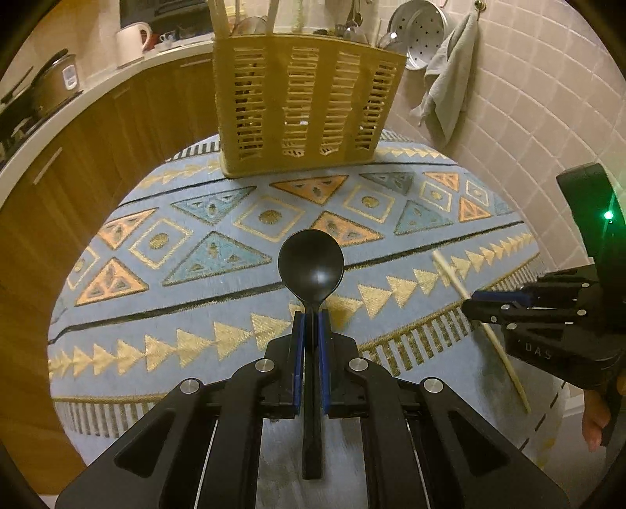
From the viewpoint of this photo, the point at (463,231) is 235 millimeters away.
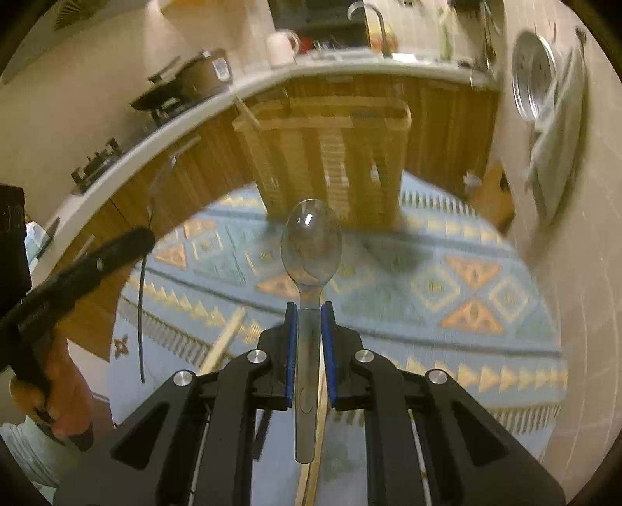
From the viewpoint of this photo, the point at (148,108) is 710 millimeters away.
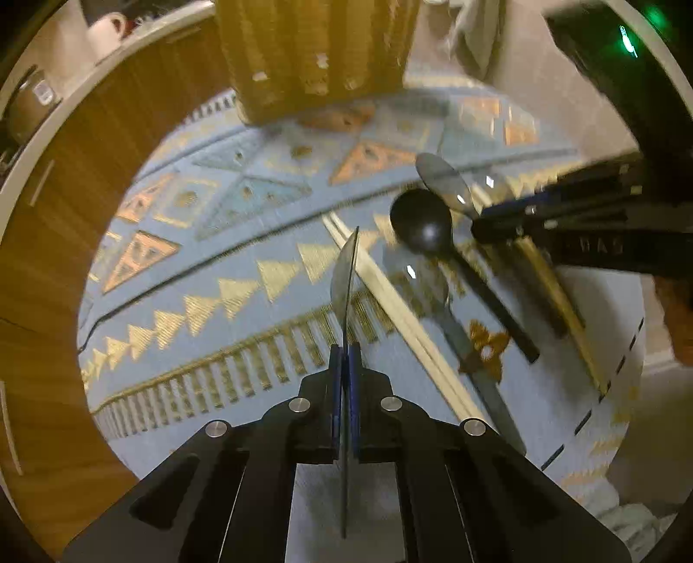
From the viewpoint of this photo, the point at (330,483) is 117 millimeters away.
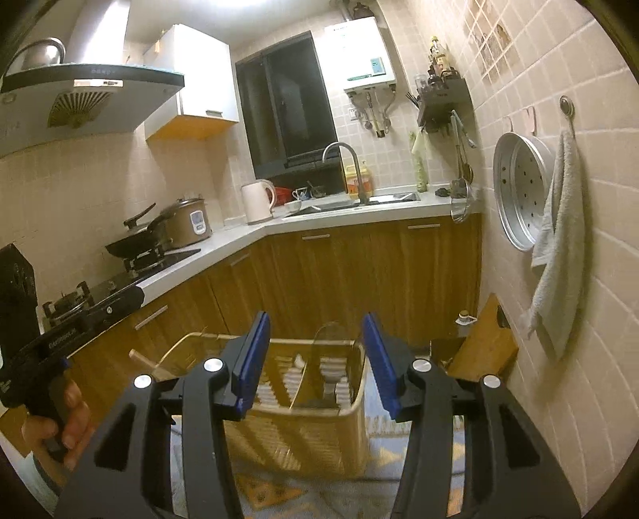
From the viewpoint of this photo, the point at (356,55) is 1112 millimeters away.
